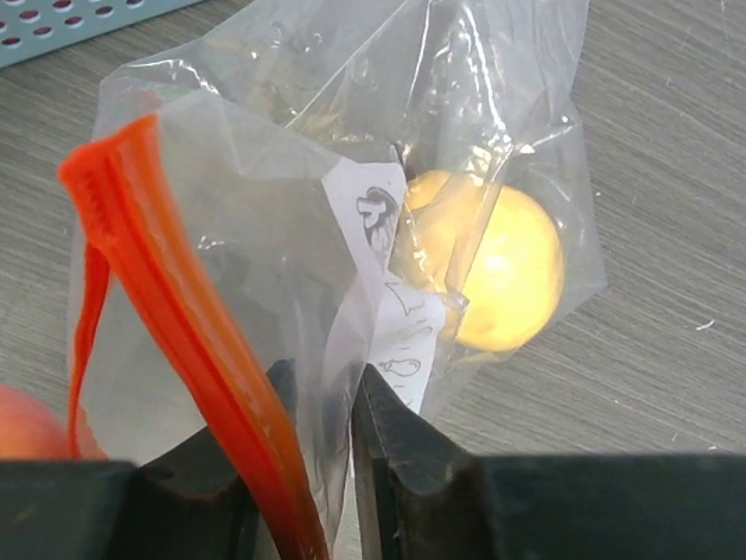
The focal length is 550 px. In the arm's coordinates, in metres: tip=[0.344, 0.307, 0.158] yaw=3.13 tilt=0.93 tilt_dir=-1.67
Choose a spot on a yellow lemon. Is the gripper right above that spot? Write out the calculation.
Yellow lemon: pixel (512, 287)
Going straight down, the gripper lands at: (294, 356)
Offset right in the image ≈ 0.087 m
Offset up in the image ≈ 0.031 m
Image right, in the arm's axes = (cos(yaw), sin(yaw)) = (cos(3.13), sin(3.13)) = (-1.000, 0.012)
Image up, in the arm's axes = (-sin(yaw), cos(yaw)) = (-0.012, -1.000)
Move = offset right × image right + offset up × image up = 0.087 × (-1.000, 0.012) + 0.031 × (-0.012, -1.000) = (-0.087, -0.030) m
New position = tip + move = (0.344, 0.307) + (-0.087, -0.030) = (0.257, 0.277) m
Distance to move = √((-0.087)² + (-0.030)²) = 0.092 m
Lined up (within 0.02 m)? 0.092 ≥ 0.02, so no
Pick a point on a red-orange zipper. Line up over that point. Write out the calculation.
Red-orange zipper: pixel (196, 351)
Going straight down, the gripper lands at: (294, 356)
Offset right in the image ≈ -0.024 m
Offset up in the image ≈ 0.008 m
Image right, in the arm's axes = (cos(yaw), sin(yaw)) = (cos(3.13), sin(3.13)) = (-1.000, 0.012)
Image up, in the arm's axes = (-sin(yaw), cos(yaw)) = (-0.012, -1.000)
Move = offset right × image right + offset up × image up = -0.024 × (-1.000, 0.012) + 0.008 × (-0.012, -1.000) = (0.024, -0.008) m
New position = tip + move = (0.344, 0.307) + (0.024, -0.008) = (0.368, 0.299) m
Distance to move = √(0.024² + (-0.008)²) = 0.025 m
Lined up already (within 0.02 m)? 0.025 ≥ 0.02, so no
